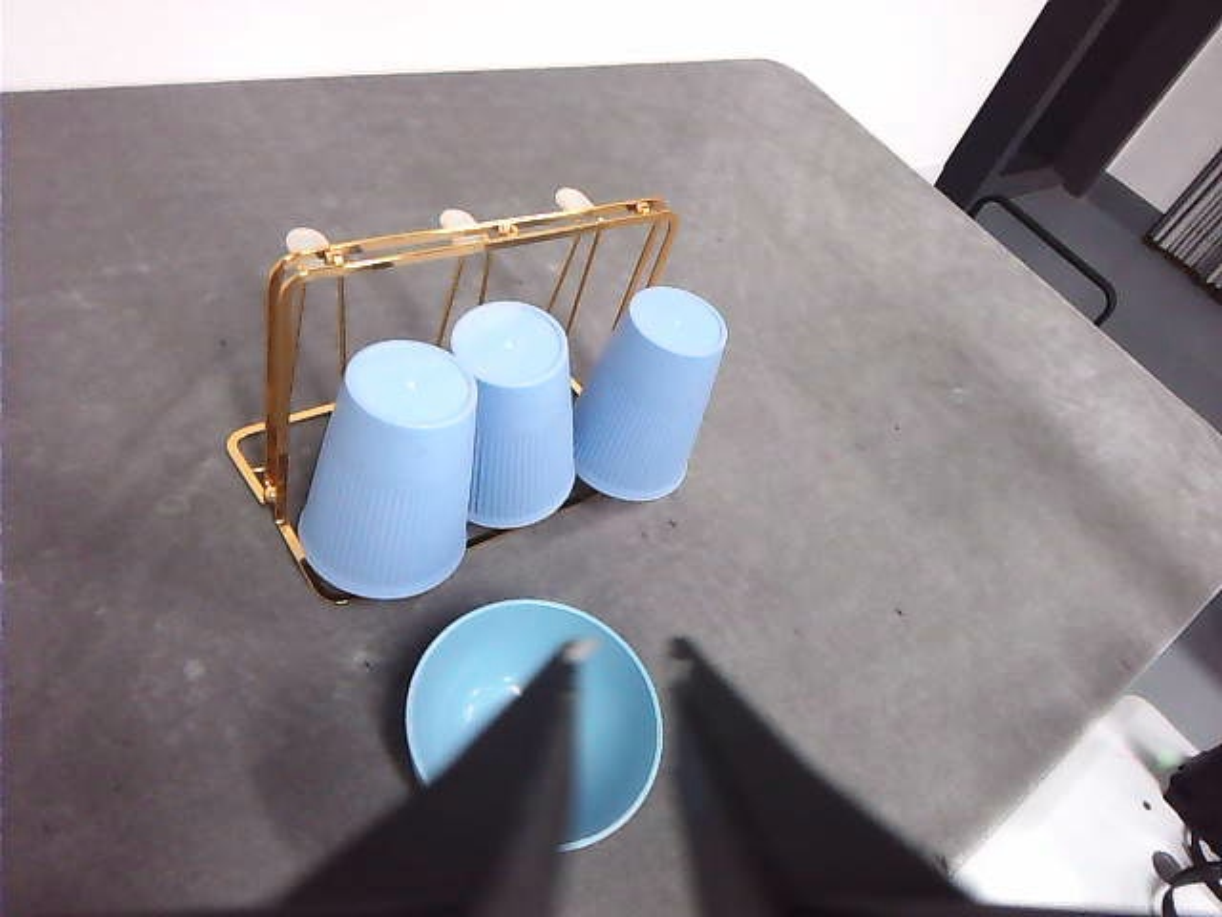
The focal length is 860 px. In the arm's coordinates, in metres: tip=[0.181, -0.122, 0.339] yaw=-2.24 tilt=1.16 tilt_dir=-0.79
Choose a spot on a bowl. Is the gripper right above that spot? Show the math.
Bowl: pixel (478, 667)
Where the gripper would land: below the image
Gap right in the image ~ -0.001 m
Gap up in the image ~ 0.169 m
Image right, in the arm's axes = (cos(yaw), sin(yaw)) = (cos(-2.24), sin(-2.24)) = (-0.620, -0.784)
Image up, in the arm's axes = (-sin(yaw), cos(yaw)) = (0.784, -0.620)
Move = gap right * image right + gap up * image up = -0.001 * (-0.620, -0.784) + 0.169 * (0.784, -0.620) = (0.133, -0.104) m
New position = tip + move = (0.181, -0.122) + (0.133, -0.104) = (0.314, -0.226) m
Distance to move = sqrt(0.133**2 + (-0.104)**2) = 0.169 m
Lined up (within 0.02 m)? 0.169 >= 0.02, so no
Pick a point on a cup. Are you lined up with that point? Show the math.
Cup: pixel (384, 516)
Where the gripper would land: below the image
Gap right in the image ~ -0.057 m
Gap up in the image ~ 0.192 m
Image right, in the arm's axes = (cos(yaw), sin(yaw)) = (cos(-2.24), sin(-2.24)) = (-0.620, -0.784)
Image up, in the arm's axes = (-sin(yaw), cos(yaw)) = (0.784, -0.620)
Move = gap right * image right + gap up * image up = -0.057 * (-0.620, -0.784) + 0.192 * (0.784, -0.620) = (0.186, -0.074) m
New position = tip + move = (0.181, -0.122) + (0.186, -0.074) = (0.367, -0.196) m
Distance to move = sqrt(0.186**2 + (-0.074)**2) = 0.200 m
Lined up (within 0.02 m)? 0.200 >= 0.02, so no
